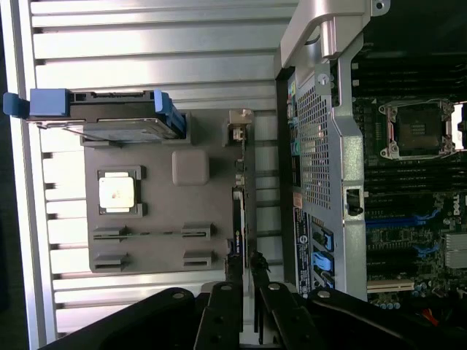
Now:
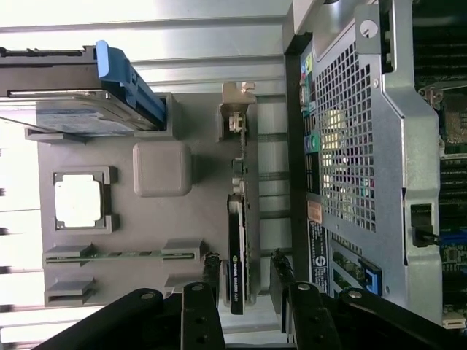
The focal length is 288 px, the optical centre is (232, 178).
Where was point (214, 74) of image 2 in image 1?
[221, 93]
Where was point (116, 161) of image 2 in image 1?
[145, 162]
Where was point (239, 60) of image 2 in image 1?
[240, 82]
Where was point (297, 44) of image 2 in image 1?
[284, 73]
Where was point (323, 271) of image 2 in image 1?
[305, 247]
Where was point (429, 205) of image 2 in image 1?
[358, 189]
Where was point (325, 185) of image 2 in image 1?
[304, 180]
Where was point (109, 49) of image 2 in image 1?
[161, 93]
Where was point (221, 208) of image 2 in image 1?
[227, 197]
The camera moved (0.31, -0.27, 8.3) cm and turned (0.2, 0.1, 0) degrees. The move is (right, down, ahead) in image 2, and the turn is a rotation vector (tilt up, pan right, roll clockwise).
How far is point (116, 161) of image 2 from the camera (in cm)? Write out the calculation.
Match in image 1: (145, 162)
Lens distortion: small
Without the rotation = (145, 162) rotated by (-0.2, -0.1, 0) degrees = (144, 163)
Shift in x = 144 - 116 = 28 px
Pixels from centre = 144 - 232 = -88 px
Depth = (focal length * move right - pixels from centre * move ahead) / shift = (288 * 0.31 - (-88) * 8.3) / 28 = (89.28 - (-730.4)) / 28 = 819.68 / 28 = 29.3 cm
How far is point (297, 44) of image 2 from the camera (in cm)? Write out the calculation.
Match in image 1: (284, 73)
Lens distortion: small
Without the rotation = (284, 73) rotated by (-0.2, -0.1, 0) degrees = (283, 74)
Shift in y = 74 - 44 = 30 px
Pixels from centre = 74 - 178 = -104 px
Depth = (focal length * move down - pixels from centre * move ahead) / shift = (288 * (-0.27) - (-104) * 8.3) / 30 = (-77.76 - (-863.2)) / 30 = 785.44 / 30 = 26.2 cm
